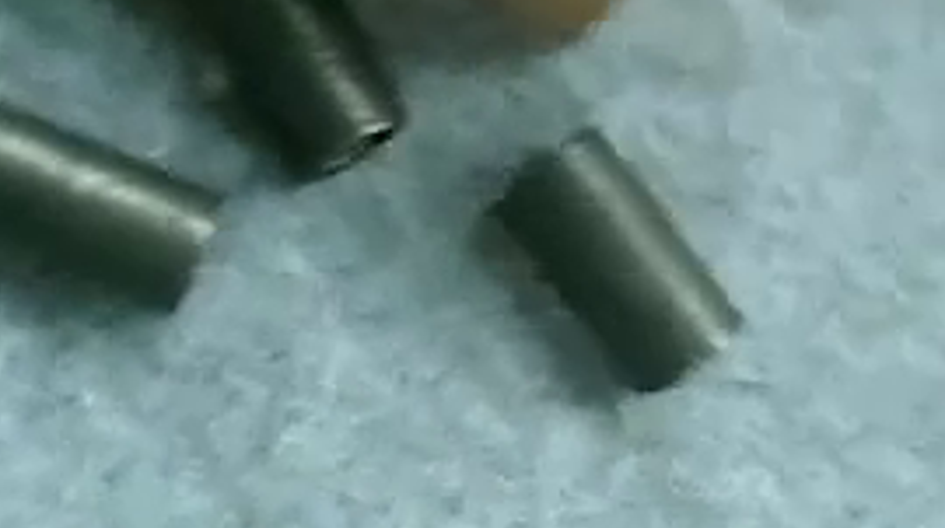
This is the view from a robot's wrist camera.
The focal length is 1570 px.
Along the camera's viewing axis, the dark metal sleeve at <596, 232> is 212mm out.
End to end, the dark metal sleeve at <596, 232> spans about 35mm.
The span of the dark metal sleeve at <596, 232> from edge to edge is 17mm.
